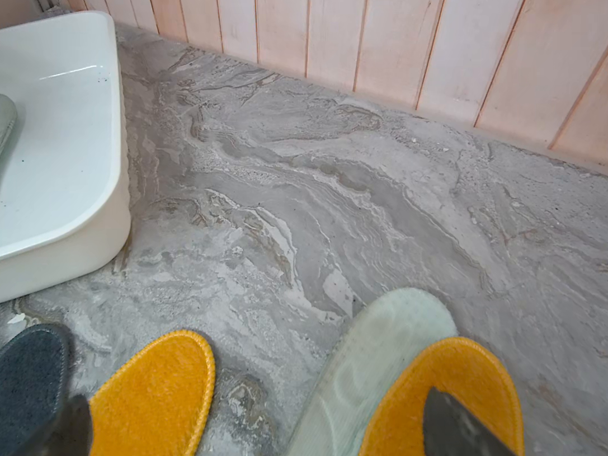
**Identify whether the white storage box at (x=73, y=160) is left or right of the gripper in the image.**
Left.

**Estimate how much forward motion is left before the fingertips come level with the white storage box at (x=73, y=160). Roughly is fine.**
Roughly 13 in.

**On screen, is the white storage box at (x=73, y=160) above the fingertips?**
Yes.

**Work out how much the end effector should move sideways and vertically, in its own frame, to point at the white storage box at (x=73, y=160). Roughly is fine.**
8 in left, then 2 in down.

